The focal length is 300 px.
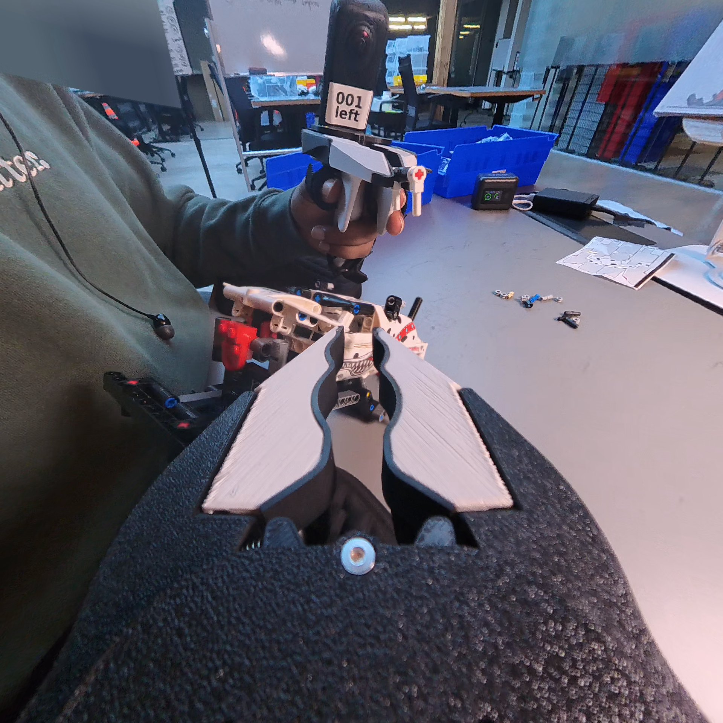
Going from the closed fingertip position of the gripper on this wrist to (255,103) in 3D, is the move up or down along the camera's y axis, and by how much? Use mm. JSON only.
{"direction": "up", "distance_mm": 1998}

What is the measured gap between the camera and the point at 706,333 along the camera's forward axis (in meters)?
0.325

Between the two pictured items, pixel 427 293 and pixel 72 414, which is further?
pixel 427 293

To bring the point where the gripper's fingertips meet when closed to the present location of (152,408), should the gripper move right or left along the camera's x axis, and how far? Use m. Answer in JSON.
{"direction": "left", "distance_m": 0.097}

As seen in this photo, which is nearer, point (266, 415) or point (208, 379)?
point (266, 415)

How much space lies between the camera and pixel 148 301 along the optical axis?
26.1cm

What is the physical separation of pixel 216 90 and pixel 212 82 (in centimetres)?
29.7

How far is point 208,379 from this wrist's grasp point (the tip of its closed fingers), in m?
0.200

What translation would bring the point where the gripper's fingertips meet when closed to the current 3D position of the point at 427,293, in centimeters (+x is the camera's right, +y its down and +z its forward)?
(8.6, -7.4, 24.5)

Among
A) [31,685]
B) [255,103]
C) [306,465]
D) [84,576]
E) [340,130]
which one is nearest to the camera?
[306,465]

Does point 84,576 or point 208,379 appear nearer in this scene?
point 84,576

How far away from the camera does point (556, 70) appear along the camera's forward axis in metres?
4.291

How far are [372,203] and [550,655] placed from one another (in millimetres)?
286

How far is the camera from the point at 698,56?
374 mm

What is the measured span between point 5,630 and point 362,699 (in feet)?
0.685

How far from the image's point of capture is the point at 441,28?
419.1cm

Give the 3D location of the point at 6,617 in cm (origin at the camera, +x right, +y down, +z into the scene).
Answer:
(-16.4, 11.8, 14.0)

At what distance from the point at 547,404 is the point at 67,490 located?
0.334 meters

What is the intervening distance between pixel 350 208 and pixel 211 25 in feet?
8.329

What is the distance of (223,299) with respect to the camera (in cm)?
36.3

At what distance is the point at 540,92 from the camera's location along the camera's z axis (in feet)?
9.052

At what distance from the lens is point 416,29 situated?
4951mm

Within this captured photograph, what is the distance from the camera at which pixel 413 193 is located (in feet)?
0.535

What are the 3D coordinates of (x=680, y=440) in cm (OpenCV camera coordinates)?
(24.5, 6.0, 23.3)

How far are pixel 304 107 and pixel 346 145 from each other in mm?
3206

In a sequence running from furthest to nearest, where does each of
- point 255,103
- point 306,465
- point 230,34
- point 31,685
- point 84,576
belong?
point 255,103
point 230,34
point 84,576
point 31,685
point 306,465

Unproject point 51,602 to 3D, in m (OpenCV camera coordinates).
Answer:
(-0.156, 0.121, 0.152)
